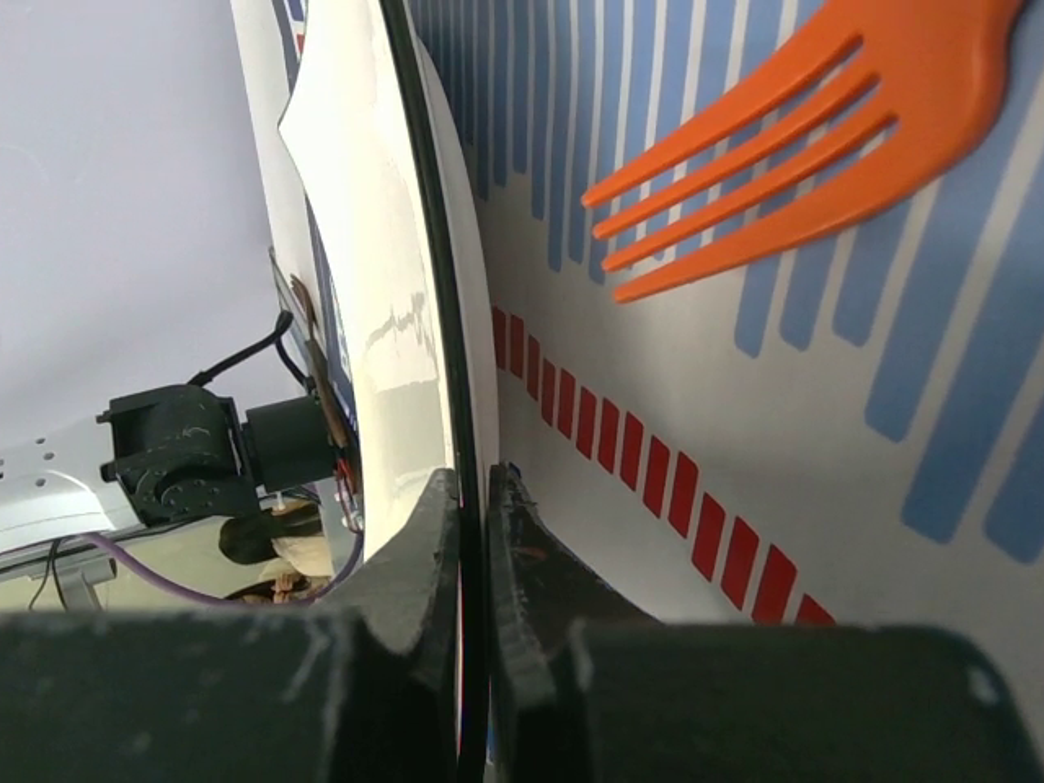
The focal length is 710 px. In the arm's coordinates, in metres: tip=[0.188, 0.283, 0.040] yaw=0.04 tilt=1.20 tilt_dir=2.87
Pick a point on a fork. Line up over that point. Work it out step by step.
Fork: at (935, 95)
Going straight down, the gripper lands at: (574, 456)
Error right in the image ~ 0.059 m
Error up in the image ~ 0.086 m
Image right, in the arm's axes = (cos(yaw), sin(yaw)) = (cos(0.04), sin(0.04)) = (0.999, 0.040)
Image up, in the arm's axes = (-sin(yaw), cos(yaw)) = (-0.040, 0.999)
Move = error right * image right + error up * image up = 0.059 * (0.999, 0.040) + 0.086 * (-0.040, 0.999) = (0.056, 0.088) m
New position = tip + move = (0.188, 0.283) + (0.056, 0.088) = (0.244, 0.371) m
Length of the move = sqrt(0.056**2 + 0.088**2) = 0.104 m
Already lined up (within 0.02 m)? 0.104 >= 0.02, so no
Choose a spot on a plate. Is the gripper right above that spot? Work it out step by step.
Plate: at (366, 245)
Going straight down, the gripper lands at: (574, 456)
Error right in the image ~ -0.130 m
Error up in the image ~ 0.004 m
Image right, in the arm's axes = (cos(yaw), sin(yaw)) = (cos(0.04), sin(0.04)) = (0.999, 0.040)
Image up, in the arm's axes = (-sin(yaw), cos(yaw)) = (-0.040, 0.999)
Move = error right * image right + error up * image up = -0.130 * (0.999, 0.040) + 0.004 * (-0.040, 0.999) = (-0.130, -0.001) m
New position = tip + move = (0.188, 0.283) + (-0.130, -0.001) = (0.058, 0.282) m
Length of the move = sqrt((-0.130)**2 + (-0.001)**2) = 0.130 m
Lined up (within 0.02 m)? 0.130 >= 0.02, so no
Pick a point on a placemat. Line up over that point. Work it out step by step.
Placemat: at (855, 410)
Going straight down, the gripper lands at: (574, 456)
Error right in the image ~ 0.061 m
Error up in the image ~ 0.052 m
Image right, in the arm's axes = (cos(yaw), sin(yaw)) = (cos(0.04), sin(0.04)) = (0.999, 0.040)
Image up, in the arm's axes = (-sin(yaw), cos(yaw)) = (-0.040, 0.999)
Move = error right * image right + error up * image up = 0.061 * (0.999, 0.040) + 0.052 * (-0.040, 0.999) = (0.059, 0.054) m
New position = tip + move = (0.188, 0.283) + (0.059, 0.054) = (0.247, 0.337) m
Length of the move = sqrt(0.059**2 + 0.054**2) = 0.080 m
Already lined up (within 0.02 m)? 0.080 >= 0.02, so no
